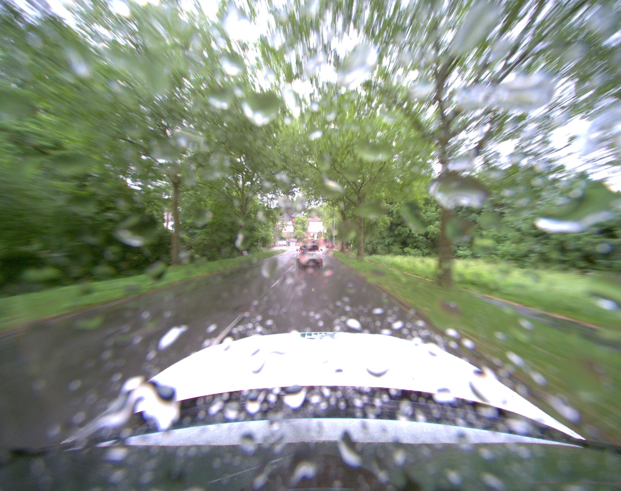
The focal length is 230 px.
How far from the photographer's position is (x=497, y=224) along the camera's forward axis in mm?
29910

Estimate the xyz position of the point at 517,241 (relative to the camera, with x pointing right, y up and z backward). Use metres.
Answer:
(21.09, 0.29, -24.23)

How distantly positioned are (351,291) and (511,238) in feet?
88.1

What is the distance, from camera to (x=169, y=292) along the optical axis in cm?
883

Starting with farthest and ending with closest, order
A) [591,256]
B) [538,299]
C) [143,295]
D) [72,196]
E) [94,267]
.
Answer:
[591,256]
[94,267]
[72,196]
[538,299]
[143,295]

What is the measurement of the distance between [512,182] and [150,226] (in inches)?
1022

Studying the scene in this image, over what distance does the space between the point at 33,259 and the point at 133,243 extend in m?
9.35

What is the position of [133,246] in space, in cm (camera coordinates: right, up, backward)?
(-1714, -21, -2191)

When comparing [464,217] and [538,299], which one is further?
[464,217]

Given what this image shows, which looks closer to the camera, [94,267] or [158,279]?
[158,279]

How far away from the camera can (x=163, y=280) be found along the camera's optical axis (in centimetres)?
888

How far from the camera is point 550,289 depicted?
11.5 meters

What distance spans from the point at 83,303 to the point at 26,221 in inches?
329

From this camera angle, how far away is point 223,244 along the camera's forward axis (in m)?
36.2

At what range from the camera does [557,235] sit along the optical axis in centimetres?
1991

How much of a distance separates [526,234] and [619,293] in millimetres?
17698

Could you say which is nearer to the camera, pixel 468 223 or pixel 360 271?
pixel 360 271

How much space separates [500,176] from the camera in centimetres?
1170

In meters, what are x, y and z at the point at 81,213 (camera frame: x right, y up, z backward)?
(-16.50, 2.15, -16.46)

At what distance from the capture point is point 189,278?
998cm

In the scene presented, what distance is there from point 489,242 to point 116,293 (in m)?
34.4

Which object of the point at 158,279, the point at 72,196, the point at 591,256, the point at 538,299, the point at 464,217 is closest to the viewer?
the point at 158,279

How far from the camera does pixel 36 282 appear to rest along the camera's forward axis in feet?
41.9
